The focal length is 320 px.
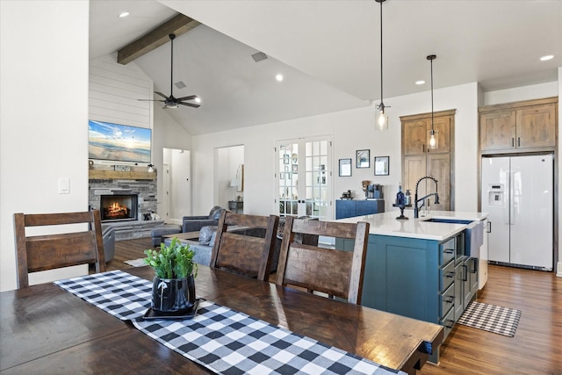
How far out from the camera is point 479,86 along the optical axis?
5.38m

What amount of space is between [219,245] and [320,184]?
5680mm

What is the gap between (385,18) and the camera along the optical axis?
3211mm

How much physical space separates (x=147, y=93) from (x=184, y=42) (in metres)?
2.16

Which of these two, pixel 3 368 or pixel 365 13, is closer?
pixel 3 368

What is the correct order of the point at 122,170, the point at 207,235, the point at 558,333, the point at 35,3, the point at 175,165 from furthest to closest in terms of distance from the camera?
the point at 175,165, the point at 122,170, the point at 207,235, the point at 558,333, the point at 35,3

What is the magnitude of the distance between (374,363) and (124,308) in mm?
846

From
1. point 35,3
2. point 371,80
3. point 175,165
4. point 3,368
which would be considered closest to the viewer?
point 3,368

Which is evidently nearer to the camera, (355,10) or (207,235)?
(355,10)

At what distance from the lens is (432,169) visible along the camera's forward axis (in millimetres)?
5688

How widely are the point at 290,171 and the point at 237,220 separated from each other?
6143 mm

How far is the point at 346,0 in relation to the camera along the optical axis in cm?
292

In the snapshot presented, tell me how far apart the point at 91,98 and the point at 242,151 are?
497cm

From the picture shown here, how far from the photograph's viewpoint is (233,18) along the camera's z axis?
10.6 feet

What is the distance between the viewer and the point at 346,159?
22.4 feet

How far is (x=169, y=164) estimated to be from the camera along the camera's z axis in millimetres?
10898

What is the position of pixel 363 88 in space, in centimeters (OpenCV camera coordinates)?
(142, -170, 556)

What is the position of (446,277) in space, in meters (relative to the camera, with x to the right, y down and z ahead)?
(1.21, 0.65, 2.37)

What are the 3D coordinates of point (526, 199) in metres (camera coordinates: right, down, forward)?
(3.68, 0.18, 4.86)

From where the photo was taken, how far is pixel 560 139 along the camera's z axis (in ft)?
15.2

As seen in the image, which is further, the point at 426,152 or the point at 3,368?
the point at 426,152

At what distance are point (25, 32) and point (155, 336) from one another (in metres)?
2.30

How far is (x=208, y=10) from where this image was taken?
3.08 meters
